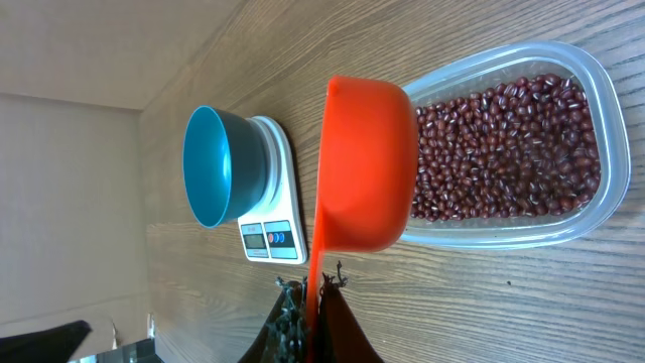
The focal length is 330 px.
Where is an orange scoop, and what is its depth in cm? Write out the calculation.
Pixel: (370, 129)
Edge pixels: (317, 203), (409, 212)
Size in pixels = sqrt((409 - 317)^2 + (212 - 203)^2) = 92 px
Actual size ≈ 2.6 cm
Distance from the camera = focal length * actual size / size in pixels = 330 * 2.6 / 92 = 9.3 cm
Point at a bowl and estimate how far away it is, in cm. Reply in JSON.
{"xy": [531, 58], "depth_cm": 18.4}
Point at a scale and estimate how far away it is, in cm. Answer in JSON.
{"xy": [274, 243], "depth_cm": 47.7}
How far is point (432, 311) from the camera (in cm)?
31.0
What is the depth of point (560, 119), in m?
0.198
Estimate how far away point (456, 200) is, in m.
0.249
